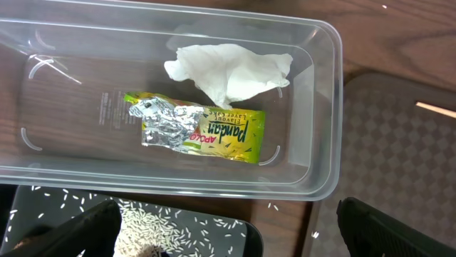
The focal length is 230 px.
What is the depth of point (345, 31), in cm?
27.6
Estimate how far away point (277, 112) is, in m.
0.264
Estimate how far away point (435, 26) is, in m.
0.281
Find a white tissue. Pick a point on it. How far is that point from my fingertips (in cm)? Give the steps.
Where the fingertips would meet: at (227, 211), depth ≈ 9.5 cm
White tissue: at (233, 73), depth ≈ 20.7 cm
Forward = object depth - fingertip depth = 20.7 - 9.5 = 11.2 cm
Right of the fingertips ≈ 0.4 cm
Down from the fingertips ≈ -8.3 cm
Straight-line distance = sqrt(forward^2 + right^2 + down^2) = sqrt(11.2^2 + 0.4^2 + (-8.3)^2) = 13.9 cm
